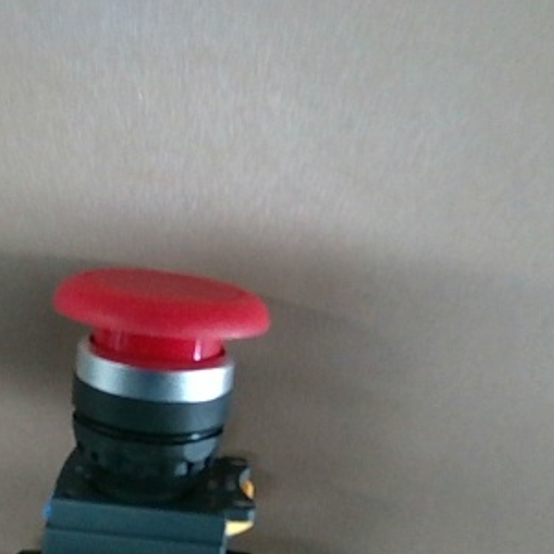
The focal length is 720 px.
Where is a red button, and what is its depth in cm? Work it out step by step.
Pixel: (153, 317)
Endpoints: (69, 318), (267, 318)
Size in the image = 267 - 69 = 198 px
Real size ~ 3.6 cm
Distance = focal length * real size / size in the image = 720 * 3.6 / 198 = 13.1 cm
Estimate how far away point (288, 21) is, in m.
0.14
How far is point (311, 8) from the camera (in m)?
0.14
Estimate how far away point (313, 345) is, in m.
0.15
